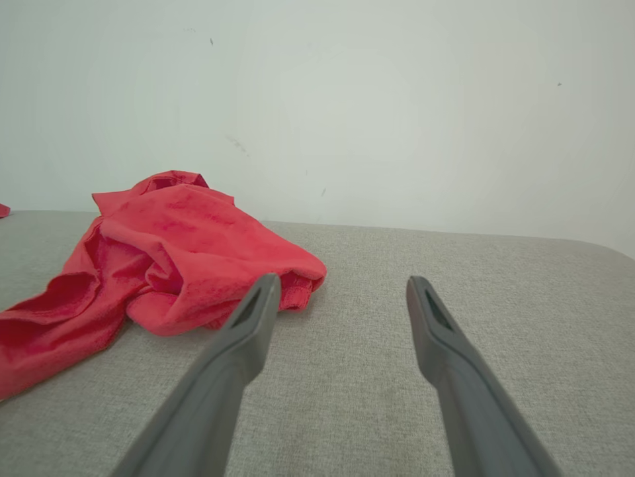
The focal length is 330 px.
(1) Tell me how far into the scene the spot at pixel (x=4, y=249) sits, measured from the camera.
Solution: about 38.9 cm
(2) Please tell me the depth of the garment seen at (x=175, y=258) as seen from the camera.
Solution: about 20.6 cm
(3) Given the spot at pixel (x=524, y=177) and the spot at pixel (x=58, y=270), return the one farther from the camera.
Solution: the spot at pixel (x=524, y=177)
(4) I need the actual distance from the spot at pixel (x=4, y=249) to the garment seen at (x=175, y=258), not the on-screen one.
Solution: about 32.7 cm
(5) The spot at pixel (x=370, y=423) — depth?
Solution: about 17.7 cm
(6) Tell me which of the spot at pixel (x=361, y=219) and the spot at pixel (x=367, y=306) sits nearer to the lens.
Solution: the spot at pixel (x=367, y=306)
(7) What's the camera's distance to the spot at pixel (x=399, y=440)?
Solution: about 16.8 cm
